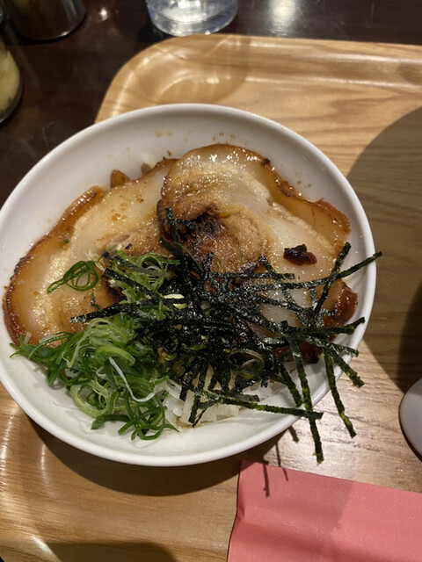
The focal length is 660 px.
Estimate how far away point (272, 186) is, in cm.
25.7
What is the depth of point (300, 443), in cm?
25.1
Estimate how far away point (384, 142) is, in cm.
29.7
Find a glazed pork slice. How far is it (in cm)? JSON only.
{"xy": [254, 221], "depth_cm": 24.1}
